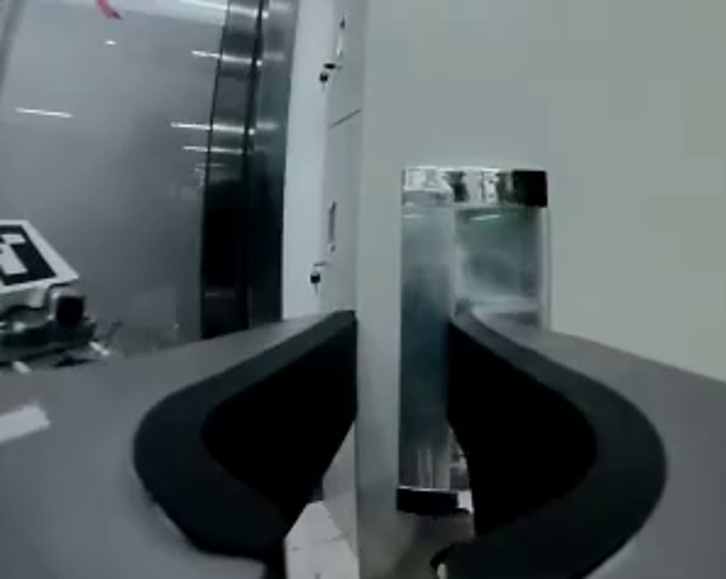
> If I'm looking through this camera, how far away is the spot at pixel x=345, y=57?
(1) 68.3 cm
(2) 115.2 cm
(1) 68.3 cm
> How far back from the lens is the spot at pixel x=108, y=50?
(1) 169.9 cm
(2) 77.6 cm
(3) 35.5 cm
(2) 77.6 cm
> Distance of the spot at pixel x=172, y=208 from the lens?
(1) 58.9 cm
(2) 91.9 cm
(2) 91.9 cm
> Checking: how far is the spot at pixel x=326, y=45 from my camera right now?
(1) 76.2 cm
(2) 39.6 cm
(1) 76.2 cm
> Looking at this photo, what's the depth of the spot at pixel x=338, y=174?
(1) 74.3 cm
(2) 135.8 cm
(1) 74.3 cm
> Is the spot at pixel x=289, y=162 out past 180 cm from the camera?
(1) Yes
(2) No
(2) No
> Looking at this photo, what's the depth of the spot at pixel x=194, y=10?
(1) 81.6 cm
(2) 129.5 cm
(1) 81.6 cm
